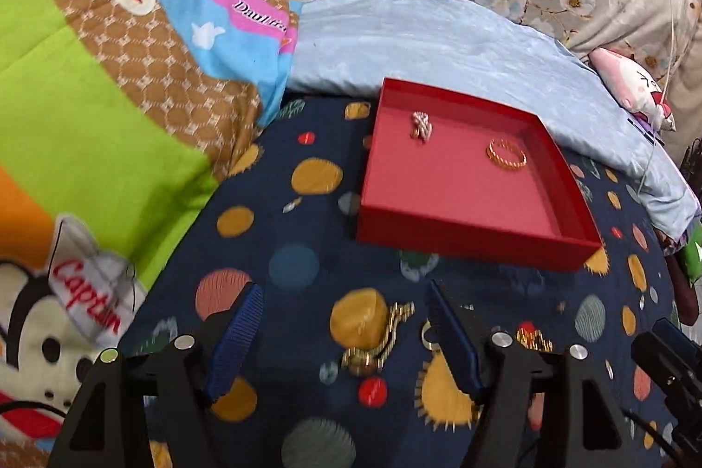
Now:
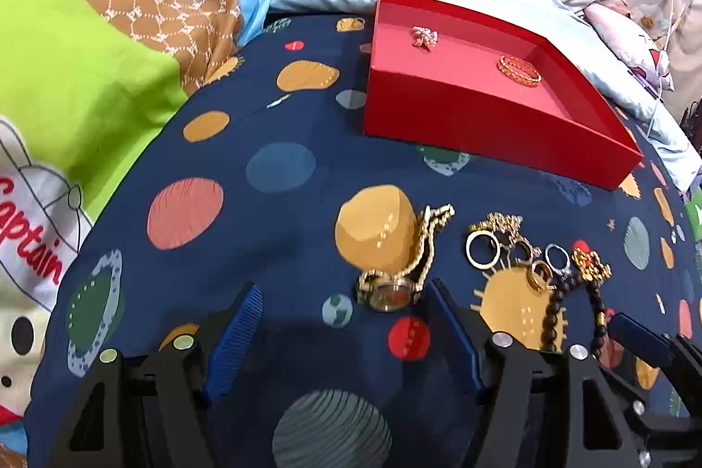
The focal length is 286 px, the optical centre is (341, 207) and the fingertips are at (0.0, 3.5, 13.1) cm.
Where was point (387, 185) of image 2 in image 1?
[368, 288]
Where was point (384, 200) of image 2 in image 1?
[365, 299]
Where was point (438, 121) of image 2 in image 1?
[412, 237]
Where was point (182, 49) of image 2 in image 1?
[211, 143]
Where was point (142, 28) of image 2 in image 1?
[175, 119]
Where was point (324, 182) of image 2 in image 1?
[324, 284]
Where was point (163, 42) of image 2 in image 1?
[194, 135]
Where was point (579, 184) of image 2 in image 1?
[537, 273]
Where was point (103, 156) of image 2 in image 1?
[151, 237]
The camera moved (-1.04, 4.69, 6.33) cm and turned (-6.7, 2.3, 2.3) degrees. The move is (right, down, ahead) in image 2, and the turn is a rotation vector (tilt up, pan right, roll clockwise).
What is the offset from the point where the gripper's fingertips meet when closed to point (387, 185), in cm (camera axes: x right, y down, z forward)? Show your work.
Match in image 1: (368, 288)
Lens distortion: small
Corrected for the turn = (368, 288) rotated by (6.7, -2.3, -2.3) degrees = (358, 252)
Shift in y = 252 - 185 = 67 px
Pixels from centre = 252 - 207 = 45 px
Depth = (focal length · move down - pixels from centre · move ahead) / shift = (286 · 4.69 - 45 · 6.33) / 67 = (1341.34 - 284.85) / 67 = 1056.49 / 67 = 15.8 cm
Right of the camera = (x - centre x) · depth / focal length = (387 - 341) · 15.8 / 286 = 2.5 cm
Down from the camera = (y - centre y) · depth / focal length = (185 - 207) · 15.8 / 286 = -1.2 cm
Offset = (right, down, depth) - fingertips = (2.5, -1.2, 15.8) - (0.0, 3.5, 13.1) = (2.5, -4.7, 2.7) cm
Would the fingertips close on that exact spot? no
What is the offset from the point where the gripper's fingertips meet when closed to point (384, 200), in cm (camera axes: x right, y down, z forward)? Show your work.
Match in image 1: (365, 299)
Lens distortion: too large to triangulate
Estimated depth ≈ 14.8 cm
Right of the camera = (x - centre x) · depth / focal length = (384 - 341) · 14.8 / 286 = 2.2 cm
Down from the camera = (y - centre y) · depth / focal length = (200 - 207) · 14.8 / 286 = -0.4 cm
Offset = (right, down, depth) - fingertips = (2.2, -0.4, 14.8) - (0.0, 3.5, 13.1) = (2.2, -3.9, 1.7) cm
Would the fingertips close on that exact spot? no
